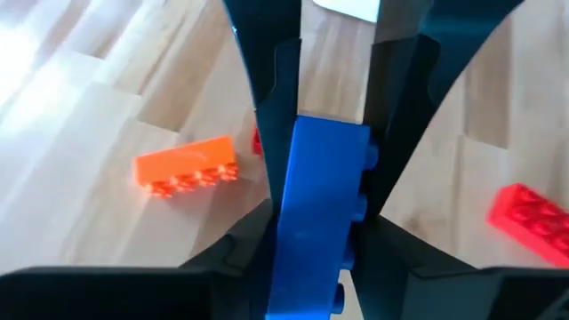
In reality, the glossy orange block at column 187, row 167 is 1.2 inches wide.
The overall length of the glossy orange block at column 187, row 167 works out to 2.5 inches.
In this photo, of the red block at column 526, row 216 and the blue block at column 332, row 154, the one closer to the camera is the blue block.
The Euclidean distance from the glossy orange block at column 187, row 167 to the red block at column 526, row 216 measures 9.2 inches.
